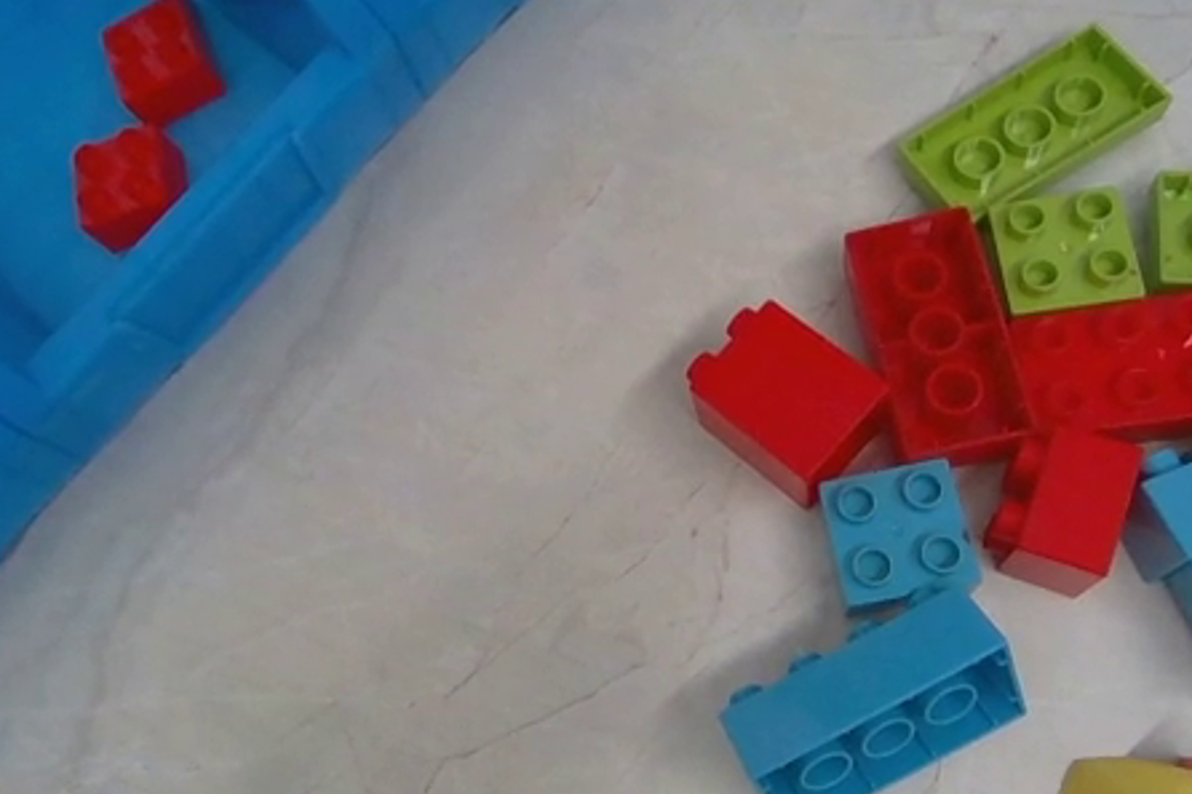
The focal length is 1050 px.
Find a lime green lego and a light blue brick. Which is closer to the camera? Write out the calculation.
Lime green lego: pixel (1075, 97), depth ≈ 28.9 cm
Light blue brick: pixel (861, 717), depth ≈ 23.0 cm
Comparison: 23.0 < 28.9
Closer: light blue brick
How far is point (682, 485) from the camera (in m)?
0.29
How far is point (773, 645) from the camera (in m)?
0.27
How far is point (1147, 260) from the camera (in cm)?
27.6
